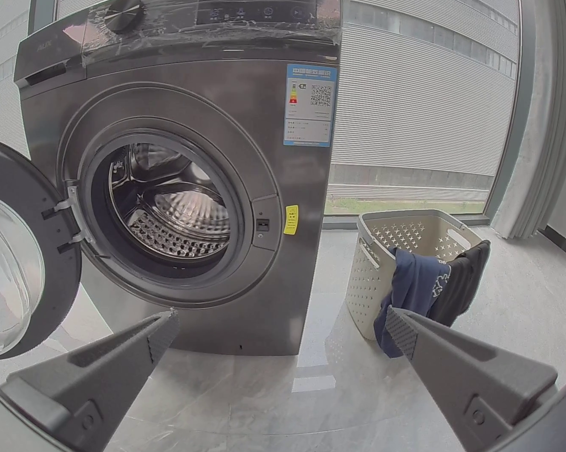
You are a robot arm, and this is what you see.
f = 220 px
> How much farther from the camera is the point at <270, 320> than the point at <239, 15>?
A) 0.130 m
B) 0.200 m
C) 0.308 m
C)
> please estimate depth for the point at <313, 249>
A) 0.199 m
B) 1.559 m
C) 0.785 m
D) 0.395 m
D)
> How far does the point at <397, 157> lie from the point of view of this shot?
A) 0.644 m
B) 1.127 m
C) 1.971 m
B)
> Is the distance from the camera to the point at <172, 49> greater than the distance to the point at <203, 310>?
A) No
B) Yes
A)
> how far away is the point at <147, 224> from the camera in this shot
A) 0.500 m
B) 0.289 m
A)
> Based on this photo, what's the distance between the point at <270, 320> and the point at <147, 224>?
A) 0.192 m
B) 0.098 m
C) 0.378 m
C)
